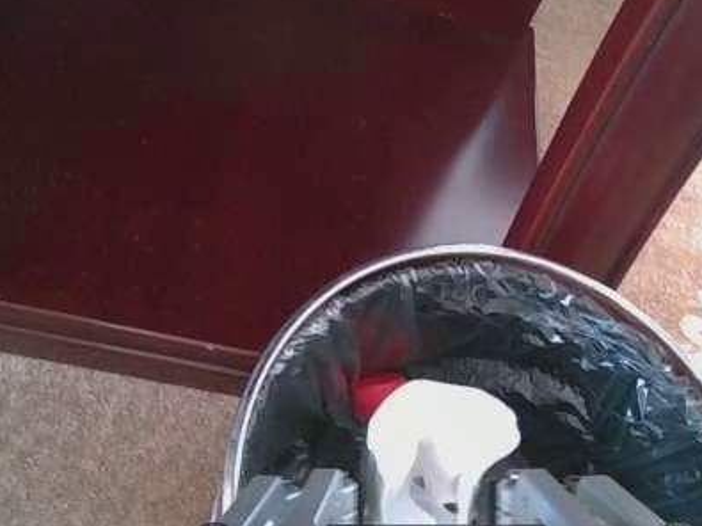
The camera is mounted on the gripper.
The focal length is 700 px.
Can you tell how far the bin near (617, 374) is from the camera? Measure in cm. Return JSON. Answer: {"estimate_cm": 31.5}
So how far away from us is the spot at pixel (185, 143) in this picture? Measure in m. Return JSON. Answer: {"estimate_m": 0.567}
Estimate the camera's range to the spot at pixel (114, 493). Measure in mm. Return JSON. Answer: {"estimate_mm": 473}
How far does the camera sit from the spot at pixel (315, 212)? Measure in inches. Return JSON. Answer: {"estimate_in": 22.0}
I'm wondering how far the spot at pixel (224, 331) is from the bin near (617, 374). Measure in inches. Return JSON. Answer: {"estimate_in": 10.7}
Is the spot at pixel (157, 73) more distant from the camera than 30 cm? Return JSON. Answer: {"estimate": true}
